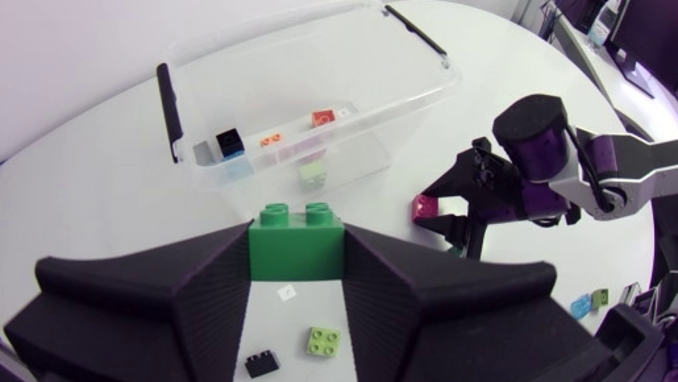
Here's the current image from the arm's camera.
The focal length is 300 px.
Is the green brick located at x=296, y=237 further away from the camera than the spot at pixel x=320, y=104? Nope
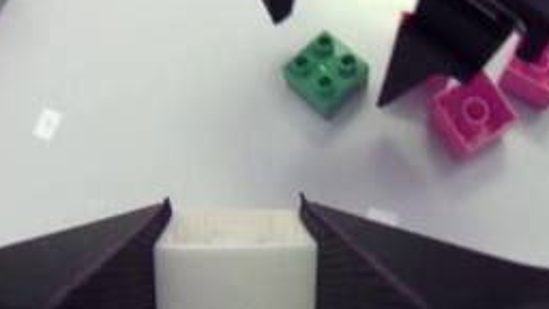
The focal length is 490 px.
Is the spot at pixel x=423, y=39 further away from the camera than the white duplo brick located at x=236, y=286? Yep
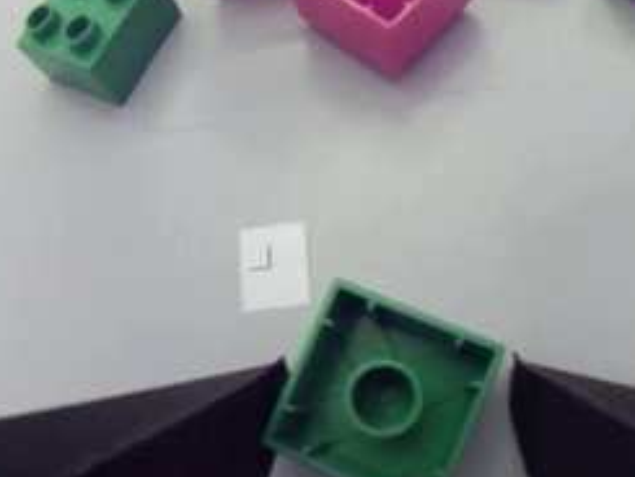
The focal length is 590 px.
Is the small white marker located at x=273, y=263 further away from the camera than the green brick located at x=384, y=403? Yep
